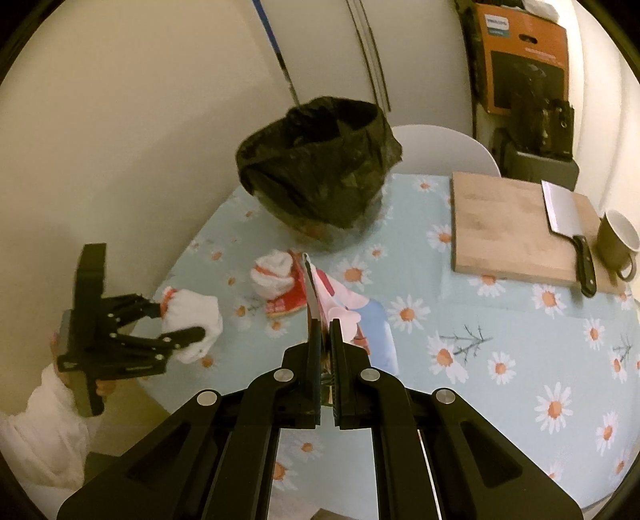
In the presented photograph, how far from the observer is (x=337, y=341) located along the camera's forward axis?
0.10m

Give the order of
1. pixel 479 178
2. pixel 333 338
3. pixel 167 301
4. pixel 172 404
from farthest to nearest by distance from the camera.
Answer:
pixel 479 178 > pixel 172 404 > pixel 167 301 > pixel 333 338

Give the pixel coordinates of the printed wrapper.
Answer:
(344, 316)

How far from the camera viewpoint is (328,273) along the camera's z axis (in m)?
0.38

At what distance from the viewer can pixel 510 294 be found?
0.26 metres

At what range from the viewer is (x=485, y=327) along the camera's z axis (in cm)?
24.8

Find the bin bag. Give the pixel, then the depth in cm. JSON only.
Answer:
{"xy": [320, 168], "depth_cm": 27.5}

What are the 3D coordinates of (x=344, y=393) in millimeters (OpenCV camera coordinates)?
(8, 42, 73)

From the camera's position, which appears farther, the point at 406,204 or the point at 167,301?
the point at 406,204

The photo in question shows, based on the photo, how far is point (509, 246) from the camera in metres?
0.28

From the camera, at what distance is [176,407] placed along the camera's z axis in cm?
29.0

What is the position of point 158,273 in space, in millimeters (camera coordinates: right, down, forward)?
(-406, 17, 527)

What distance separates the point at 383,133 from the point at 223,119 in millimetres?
600

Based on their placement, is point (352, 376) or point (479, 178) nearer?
point (352, 376)

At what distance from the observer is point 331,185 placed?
11.49 inches

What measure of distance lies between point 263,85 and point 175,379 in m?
1.01

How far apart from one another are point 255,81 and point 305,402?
102.9cm

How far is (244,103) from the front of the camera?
27.71 inches

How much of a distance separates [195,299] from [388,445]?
10.04 inches
